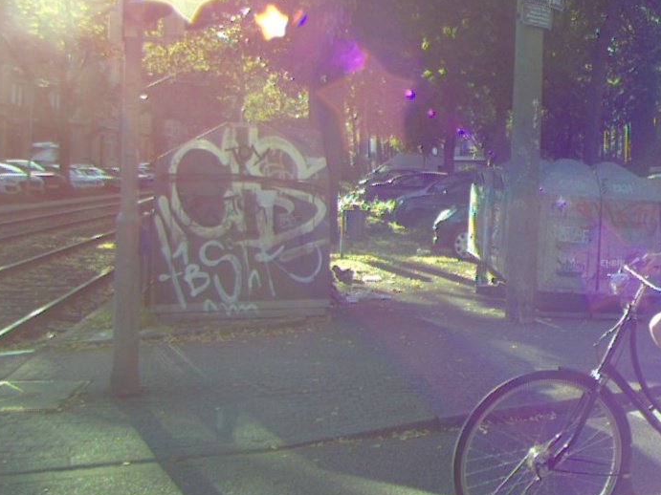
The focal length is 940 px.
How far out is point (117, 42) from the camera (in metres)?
6.41

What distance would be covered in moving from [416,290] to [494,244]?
1.07 metres

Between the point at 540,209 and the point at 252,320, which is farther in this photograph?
the point at 540,209

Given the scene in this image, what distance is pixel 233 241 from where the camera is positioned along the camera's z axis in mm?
9227

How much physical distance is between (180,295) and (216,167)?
1.18 meters

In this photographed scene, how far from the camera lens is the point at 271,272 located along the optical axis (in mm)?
9277

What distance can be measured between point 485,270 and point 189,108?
66.1 m

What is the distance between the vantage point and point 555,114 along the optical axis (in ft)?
198

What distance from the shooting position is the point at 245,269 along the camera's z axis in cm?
926

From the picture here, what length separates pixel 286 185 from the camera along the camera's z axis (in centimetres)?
919

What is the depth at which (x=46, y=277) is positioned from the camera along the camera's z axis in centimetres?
1431

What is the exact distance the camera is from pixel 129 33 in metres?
6.45

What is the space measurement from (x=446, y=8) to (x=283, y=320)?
26.2 meters

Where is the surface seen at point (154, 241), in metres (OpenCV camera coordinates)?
(-1.57, -0.08, 9.20)

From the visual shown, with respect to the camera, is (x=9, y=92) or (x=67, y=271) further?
(x=9, y=92)

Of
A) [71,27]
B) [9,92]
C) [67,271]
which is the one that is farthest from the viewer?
[9,92]

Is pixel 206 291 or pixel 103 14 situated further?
pixel 206 291

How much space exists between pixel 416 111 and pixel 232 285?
42.4 meters

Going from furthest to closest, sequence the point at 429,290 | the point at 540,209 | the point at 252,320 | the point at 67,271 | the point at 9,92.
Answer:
1. the point at 9,92
2. the point at 67,271
3. the point at 429,290
4. the point at 540,209
5. the point at 252,320

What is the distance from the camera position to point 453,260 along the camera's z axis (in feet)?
47.6

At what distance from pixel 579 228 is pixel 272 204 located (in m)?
3.09

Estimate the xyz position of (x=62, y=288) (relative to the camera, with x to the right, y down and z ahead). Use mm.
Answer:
(-3090, 431, 12134)

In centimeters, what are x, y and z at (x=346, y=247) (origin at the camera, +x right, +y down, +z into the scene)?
(31, -2, 1623)
